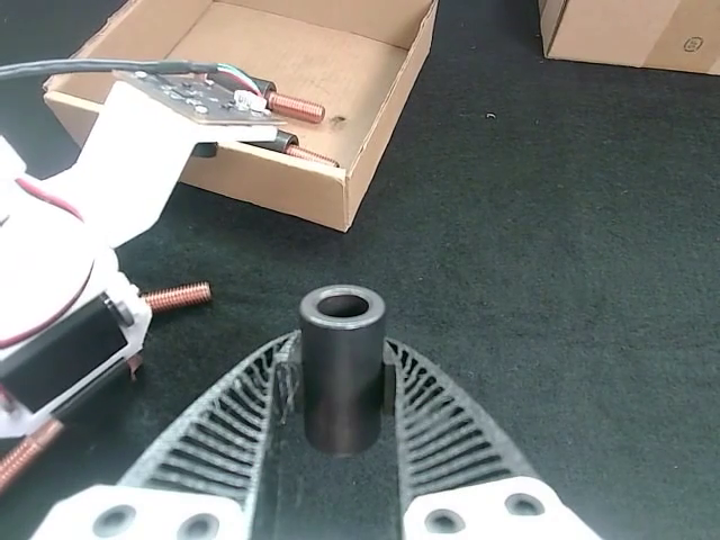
- viewer distance to the dark sleeve @ <340, 398>: 11.8 centimeters
- the surface at <59, 29> depth (from camera): 33.3 centimeters
- the surface at <654, 453> depth: 20.6 centimeters
- the surface at <180, 381> to the dark sleeve @ <340, 398> dist: 12.3 centimeters
- distant one of the surface at <478, 523>, the surface at <578, 510>: The surface at <578, 510>
- depth reading for the surface at <590, 356>: 22.7 centimeters
- the surface at <180, 381> depth from viewpoint: 21.5 centimeters
- depth at the surface at <304, 497>: 19.4 centimeters
